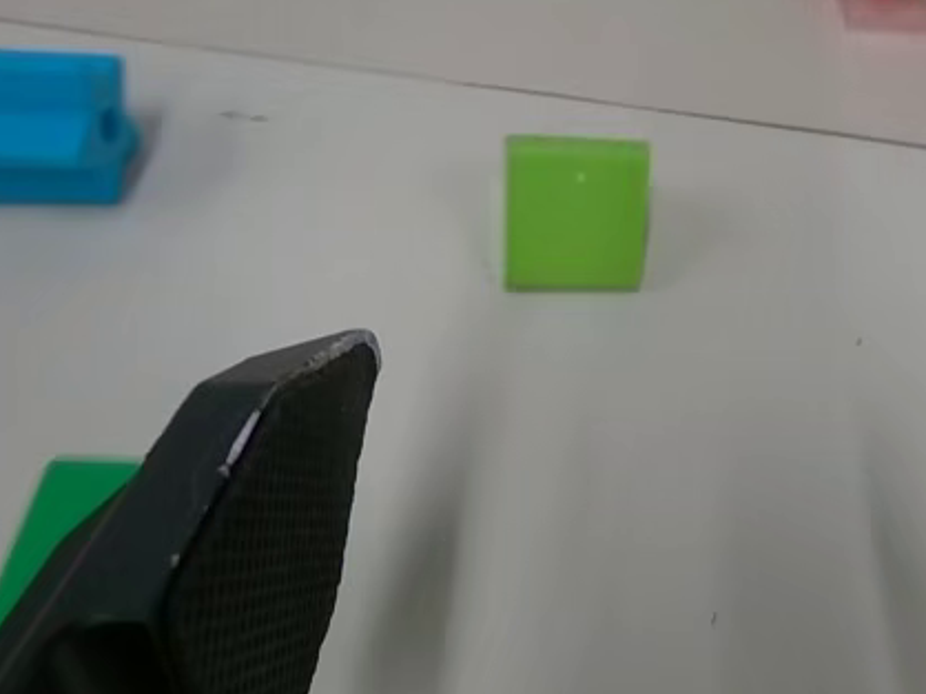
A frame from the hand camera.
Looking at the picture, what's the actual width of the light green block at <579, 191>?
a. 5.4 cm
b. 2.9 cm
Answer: b.
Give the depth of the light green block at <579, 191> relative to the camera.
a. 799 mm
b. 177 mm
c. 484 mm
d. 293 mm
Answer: b.
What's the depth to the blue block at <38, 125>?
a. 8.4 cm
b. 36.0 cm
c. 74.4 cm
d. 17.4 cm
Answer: d.
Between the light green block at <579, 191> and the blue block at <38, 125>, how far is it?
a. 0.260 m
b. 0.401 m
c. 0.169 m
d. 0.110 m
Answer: d.
